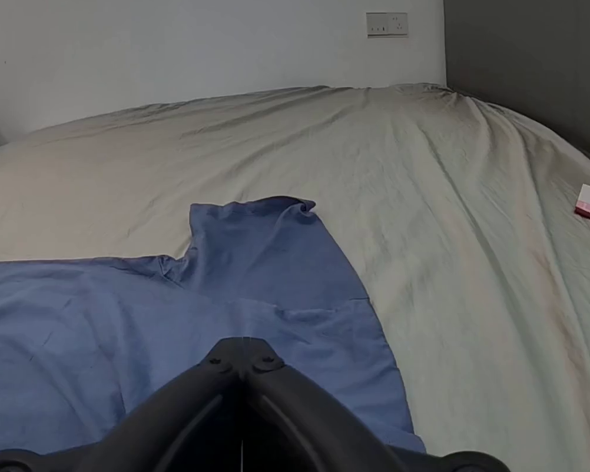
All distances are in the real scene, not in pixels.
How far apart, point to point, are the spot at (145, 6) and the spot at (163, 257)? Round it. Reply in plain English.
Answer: 119 centimetres or so.
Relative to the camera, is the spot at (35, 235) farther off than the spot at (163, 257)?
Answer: yes
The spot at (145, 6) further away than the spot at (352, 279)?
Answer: yes
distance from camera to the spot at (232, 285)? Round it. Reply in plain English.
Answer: Roughly 34 centimetres from the viewpoint.
